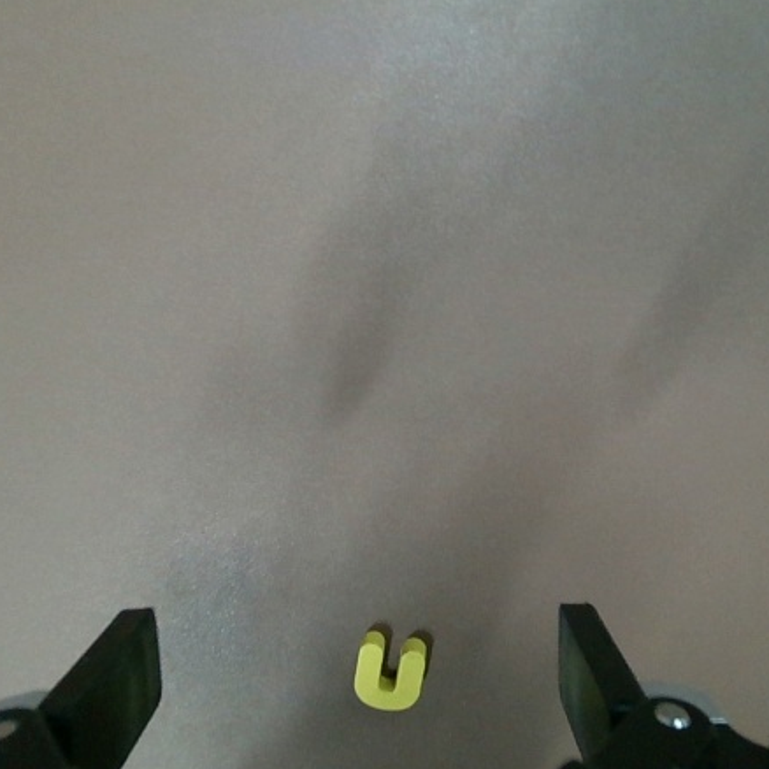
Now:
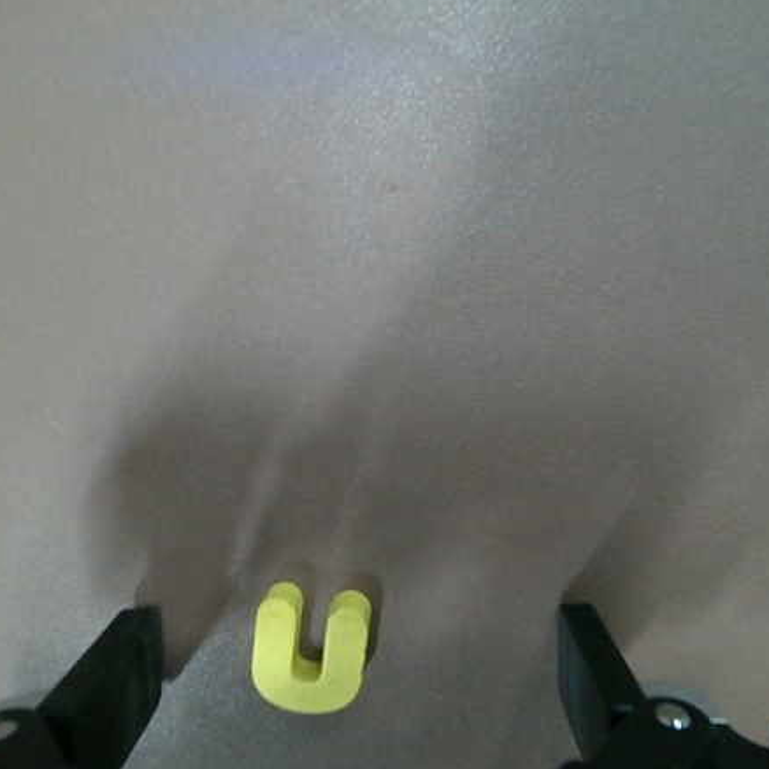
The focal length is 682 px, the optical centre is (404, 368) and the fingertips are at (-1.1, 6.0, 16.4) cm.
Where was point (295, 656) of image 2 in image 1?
[380, 675]
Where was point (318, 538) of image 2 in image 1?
[393, 585]
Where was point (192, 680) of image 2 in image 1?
[309, 682]
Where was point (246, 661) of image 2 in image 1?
[350, 676]
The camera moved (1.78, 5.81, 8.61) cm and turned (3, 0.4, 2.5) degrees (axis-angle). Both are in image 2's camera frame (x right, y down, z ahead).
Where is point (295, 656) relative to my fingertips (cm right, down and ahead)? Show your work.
In image 1: (380, 675)
Lens distortion: small
Corrected for the turn = (380, 675) rotated by (-3, -0.4, -2.5) degrees = (389, 720)
Shift in x = 389 - 295 = 94 px
Pixels from centre = 389 - 404 = -15 px
Depth = (focal length * move right - pixels from centre * move ahead) / shift = (682 * 1.78 - (-15) * 8.61) / 94 = (1213.96 - (-129.15)) / 94 = 1343.11 / 94 = 14.3 cm
Right of the camera = (x - centre x) * depth / focal length = (295 - 404) * 14.3 / 682 = -2.3 cm
Down from the camera = (y - centre y) * depth / focal length = (656 - 368) * 14.3 / 682 = 6.0 cm
From the fingertips = (right, down, depth) - fingertips = (-2.3, 6.0, 14.3) - (-1.1, 6.0, 16.4) = (-1.2, 0.0, -2.1) cm
Between the fingers? yes
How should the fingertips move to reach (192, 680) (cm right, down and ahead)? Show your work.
In image 1: (309, 682)
Lens distortion: small
Corrected for the turn = (309, 682) rotated by (-3, -0.4, -2.5) degrees = (317, 731)
Shift in x = 317 - 192 = 125 px
Pixels from centre = 317 - 404 = -87 px
Depth = (focal length * move right - pixels from centre * move ahead) / shift = (682 * 1.78 - (-87) * 8.61) / 125 = (1213.96 - (-749.07)) / 125 = 1963.03 / 125 = 15.7 cm
Right of the camera = (x - centre x) * depth / focal length = (192 - 404) * 15.7 / 682 = -4.9 cm
Down from the camera = (y - centre y) * depth / focal length = (680 - 368) * 15.7 / 682 = 7.2 cm
From the fingertips = (right, down, depth) - fingertips = (-4.9, 7.2, 15.7) - (-1.1, 6.0, 16.4) = (-3.8, 1.2, -0.7) cm
Between the fingers? maybe
